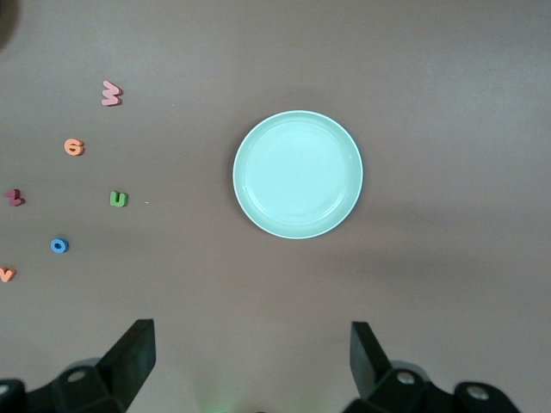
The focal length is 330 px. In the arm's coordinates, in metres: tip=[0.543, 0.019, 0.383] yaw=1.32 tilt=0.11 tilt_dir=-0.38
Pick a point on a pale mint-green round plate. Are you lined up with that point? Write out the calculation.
Pale mint-green round plate: at (297, 165)
Spot straight below the gripper: (271, 192)
Offset right in the image ~ 0.040 m
Offset up in the image ~ 0.043 m
Image right, in the arm's axes = (cos(yaw), sin(yaw)) = (cos(1.32), sin(1.32)) = (0.248, 0.969)
Image up, in the arm's axes = (-sin(yaw), cos(yaw)) = (-0.969, 0.248)
Move = offset right * image right + offset up * image up = 0.040 * (0.248, 0.969) + 0.043 * (-0.969, 0.248) = (-0.032, 0.049) m
Goal = tip + move = (0.543, 0.019) + (-0.032, 0.049) = (0.511, 0.068) m
Distance to move = sqrt((-0.032)**2 + 0.049**2) = 0.059 m
Lined up (within 0.02 m)? 0.059 >= 0.02, so no
